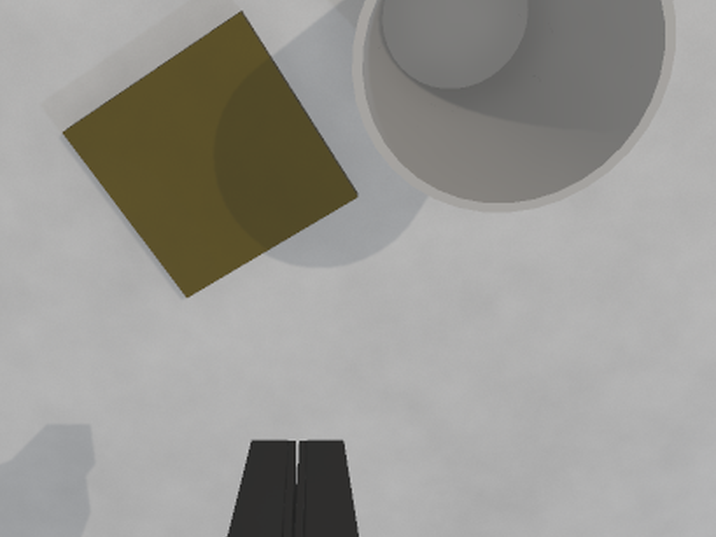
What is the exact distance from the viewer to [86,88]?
35.6cm

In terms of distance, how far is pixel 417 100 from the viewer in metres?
0.333

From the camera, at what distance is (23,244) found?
1.252 ft

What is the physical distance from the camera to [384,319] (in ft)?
1.329

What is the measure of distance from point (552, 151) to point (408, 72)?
9.2cm

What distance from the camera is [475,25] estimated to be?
0.351 meters

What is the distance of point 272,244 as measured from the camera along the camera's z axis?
38.0cm

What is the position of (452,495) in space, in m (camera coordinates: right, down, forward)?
(0.049, 0.118, 0.447)

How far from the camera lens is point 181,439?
426 mm

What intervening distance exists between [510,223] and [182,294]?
0.153m

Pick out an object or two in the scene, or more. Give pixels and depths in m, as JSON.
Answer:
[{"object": "tile", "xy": [212, 158], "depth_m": 0.363}, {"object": "cup", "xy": [513, 48], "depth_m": 0.355}]

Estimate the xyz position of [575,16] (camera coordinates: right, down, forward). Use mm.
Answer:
(75, -88, 307)

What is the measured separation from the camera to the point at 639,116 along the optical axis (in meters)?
0.259
